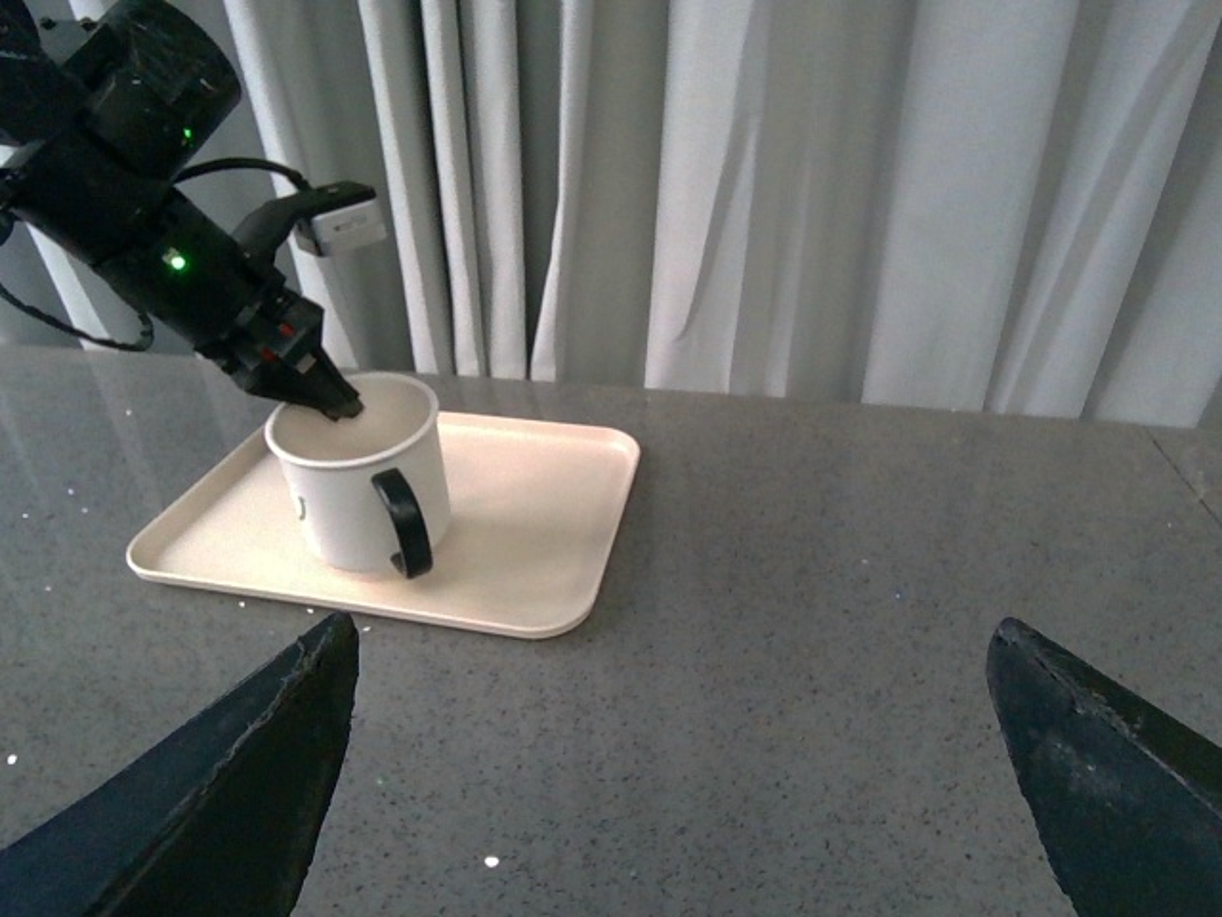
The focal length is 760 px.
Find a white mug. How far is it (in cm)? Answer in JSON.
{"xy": [367, 476], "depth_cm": 41.4}
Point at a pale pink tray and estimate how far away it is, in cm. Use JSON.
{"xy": [541, 488], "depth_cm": 55.8}
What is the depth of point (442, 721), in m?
0.381
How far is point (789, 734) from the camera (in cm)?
37.2
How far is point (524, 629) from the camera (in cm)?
42.6
